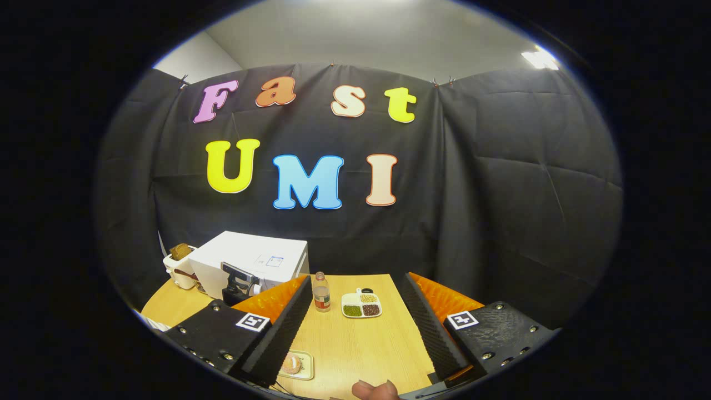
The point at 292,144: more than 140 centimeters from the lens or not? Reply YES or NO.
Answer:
NO
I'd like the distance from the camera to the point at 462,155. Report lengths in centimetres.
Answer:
79.5 centimeters
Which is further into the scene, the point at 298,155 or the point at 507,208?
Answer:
the point at 298,155
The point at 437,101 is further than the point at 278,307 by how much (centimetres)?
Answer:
81.8 centimeters
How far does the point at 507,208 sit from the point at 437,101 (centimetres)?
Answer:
87.4 centimeters
